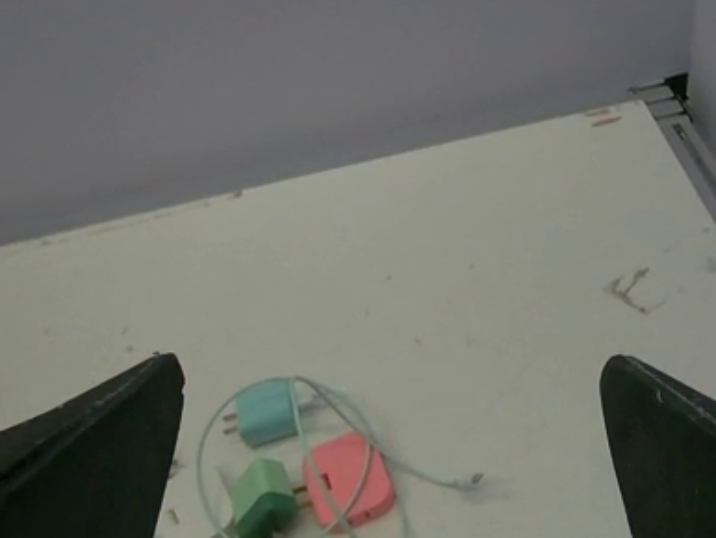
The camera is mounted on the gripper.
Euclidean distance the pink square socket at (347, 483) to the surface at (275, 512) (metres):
0.05
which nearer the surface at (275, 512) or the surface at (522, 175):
surface at (275, 512)
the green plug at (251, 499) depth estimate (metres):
0.49
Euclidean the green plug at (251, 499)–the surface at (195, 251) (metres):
0.33
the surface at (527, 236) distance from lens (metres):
0.65
